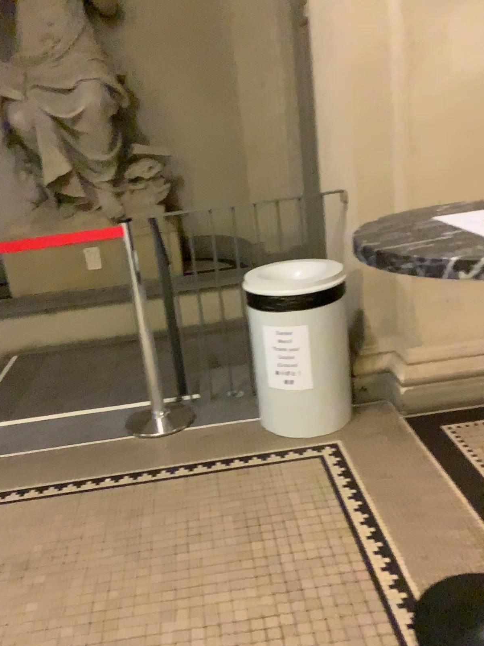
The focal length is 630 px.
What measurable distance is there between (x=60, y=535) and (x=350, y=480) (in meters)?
1.12

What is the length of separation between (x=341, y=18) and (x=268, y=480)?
194 cm

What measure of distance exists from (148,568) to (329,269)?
1.42 m

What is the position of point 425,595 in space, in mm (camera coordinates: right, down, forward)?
(539, 798, 1848)

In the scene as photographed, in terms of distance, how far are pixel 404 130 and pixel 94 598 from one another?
2174 millimetres

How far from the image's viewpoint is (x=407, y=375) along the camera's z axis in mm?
2961

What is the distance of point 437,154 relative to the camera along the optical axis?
2.72 meters

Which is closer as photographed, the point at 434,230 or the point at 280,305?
the point at 434,230

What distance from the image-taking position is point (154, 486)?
262cm

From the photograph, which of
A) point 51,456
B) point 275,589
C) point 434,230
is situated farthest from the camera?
point 51,456

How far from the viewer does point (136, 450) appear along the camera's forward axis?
9.64 feet

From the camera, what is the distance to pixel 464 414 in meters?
2.89

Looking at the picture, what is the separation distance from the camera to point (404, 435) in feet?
9.11

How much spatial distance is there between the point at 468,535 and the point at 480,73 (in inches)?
70.8

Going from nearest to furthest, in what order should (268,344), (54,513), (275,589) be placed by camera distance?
(275,589)
(54,513)
(268,344)

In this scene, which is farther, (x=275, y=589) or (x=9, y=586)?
(x=9, y=586)

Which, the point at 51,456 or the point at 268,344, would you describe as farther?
the point at 51,456

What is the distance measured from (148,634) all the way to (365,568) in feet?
2.29

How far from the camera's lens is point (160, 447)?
116 inches

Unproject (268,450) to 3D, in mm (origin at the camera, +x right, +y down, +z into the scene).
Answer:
(119, 562, 2787)

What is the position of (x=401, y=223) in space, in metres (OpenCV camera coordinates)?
(0.38, -0.23, 1.52)

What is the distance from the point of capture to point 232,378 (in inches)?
138

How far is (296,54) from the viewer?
478cm
